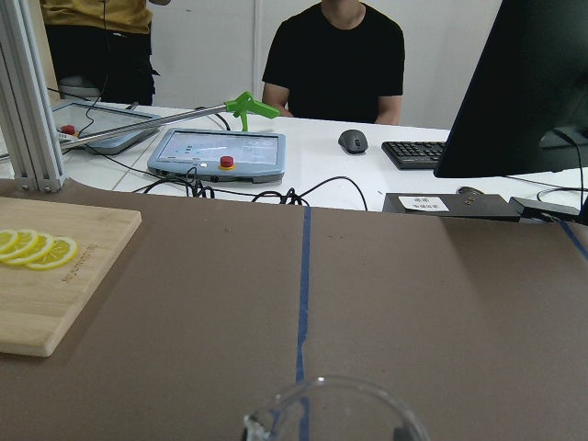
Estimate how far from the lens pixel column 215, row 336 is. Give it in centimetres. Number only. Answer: 43.6
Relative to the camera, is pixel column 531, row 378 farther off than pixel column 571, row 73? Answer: No
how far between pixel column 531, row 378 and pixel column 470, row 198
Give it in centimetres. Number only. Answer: 44.0
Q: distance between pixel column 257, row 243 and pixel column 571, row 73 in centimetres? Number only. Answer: 53.3
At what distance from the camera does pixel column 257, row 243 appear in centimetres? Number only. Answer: 57.6
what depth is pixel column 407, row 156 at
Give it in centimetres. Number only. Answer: 106.9
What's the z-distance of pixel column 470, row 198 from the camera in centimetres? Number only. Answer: 80.2
